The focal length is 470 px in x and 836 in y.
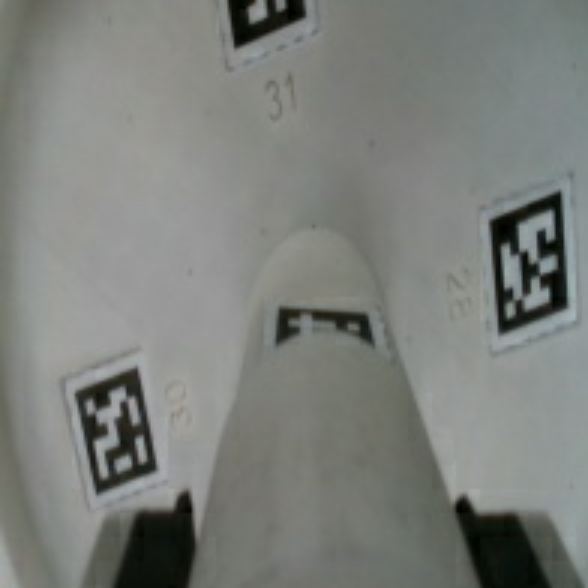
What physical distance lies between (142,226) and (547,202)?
117 millimetres

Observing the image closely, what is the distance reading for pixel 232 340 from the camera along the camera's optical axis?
0.472ft

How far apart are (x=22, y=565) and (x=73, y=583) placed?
0.016m

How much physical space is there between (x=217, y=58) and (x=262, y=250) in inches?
1.29

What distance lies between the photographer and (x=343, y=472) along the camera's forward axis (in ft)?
0.215

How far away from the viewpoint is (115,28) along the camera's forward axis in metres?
0.130

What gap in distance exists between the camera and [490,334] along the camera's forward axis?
143 mm

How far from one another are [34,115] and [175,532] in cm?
8.9

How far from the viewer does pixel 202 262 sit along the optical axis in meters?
0.140

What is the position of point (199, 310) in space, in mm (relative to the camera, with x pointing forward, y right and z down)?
(143, -28, 3)

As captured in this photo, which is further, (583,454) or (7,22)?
(583,454)

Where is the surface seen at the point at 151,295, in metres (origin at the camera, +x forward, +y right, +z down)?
(0.142, -0.043, 0.000)

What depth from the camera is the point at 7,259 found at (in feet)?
0.460

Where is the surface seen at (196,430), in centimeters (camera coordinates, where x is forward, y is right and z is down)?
(14.9, -3.1, 2.4)

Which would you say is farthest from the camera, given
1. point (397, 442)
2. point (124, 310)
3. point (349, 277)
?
point (124, 310)

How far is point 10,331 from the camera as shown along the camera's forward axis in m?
0.144

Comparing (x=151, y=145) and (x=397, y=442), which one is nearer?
(x=397, y=442)

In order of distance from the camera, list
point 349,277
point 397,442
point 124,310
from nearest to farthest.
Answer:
1. point 397,442
2. point 349,277
3. point 124,310

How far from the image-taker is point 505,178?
135mm

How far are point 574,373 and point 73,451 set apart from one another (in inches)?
6.11

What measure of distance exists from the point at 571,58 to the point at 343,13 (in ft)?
0.206

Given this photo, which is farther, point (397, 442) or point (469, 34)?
point (469, 34)

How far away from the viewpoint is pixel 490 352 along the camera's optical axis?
144 mm
